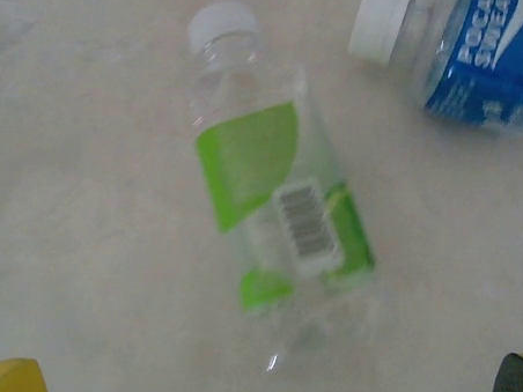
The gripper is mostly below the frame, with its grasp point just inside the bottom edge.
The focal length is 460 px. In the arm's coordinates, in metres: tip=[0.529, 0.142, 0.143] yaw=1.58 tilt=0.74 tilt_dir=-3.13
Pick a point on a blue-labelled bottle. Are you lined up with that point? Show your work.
Blue-labelled bottle: pixel (506, 46)
Spot straight below the gripper: (270, 359)
Offset right in the picture ≈ 0.095 m
Offset up in the picture ≈ 0.118 m
Picture right, in the arm's axes = (cos(yaw), sin(yaw)) = (cos(1.58), sin(1.58)) = (-0.009, 1.000)
Picture up, in the arm's axes = (-sin(yaw), cos(yaw)) = (-1.000, -0.009)
Move = offset right × picture right + offset up × picture up = 0.095 × (-0.009, 1.000) + 0.118 × (-1.000, -0.009) = (-0.119, 0.094) m
Target = tip + move = (0.529, 0.142) + (-0.119, 0.094) = (0.410, 0.236) m
Length of the move = √((-0.119)² + 0.094²) = 0.152 m
Lined up (within 0.02 m)? 0.152 ≥ 0.02, so no
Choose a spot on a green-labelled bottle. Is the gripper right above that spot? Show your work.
Green-labelled bottle: pixel (280, 209)
Spot straight below the gripper: (270, 359)
Offset right in the picture ≈ 0.005 m
Offset up in the picture ≈ 0.055 m
Picture right, in the arm's axes = (cos(yaw), sin(yaw)) = (cos(1.58), sin(1.58)) = (-0.009, 1.000)
Picture up, in the arm's axes = (-sin(yaw), cos(yaw)) = (-1.000, -0.009)
Move = offset right × picture right + offset up × picture up = 0.005 × (-0.009, 1.000) + 0.055 × (-1.000, -0.009) = (-0.055, 0.005) m
Target = tip + move = (0.529, 0.142) + (-0.055, 0.005) = (0.474, 0.147) m
Length of the move = √((-0.055)² + 0.005²) = 0.055 m
Lined up (within 0.02 m)? 0.055 ≥ 0.02, so no
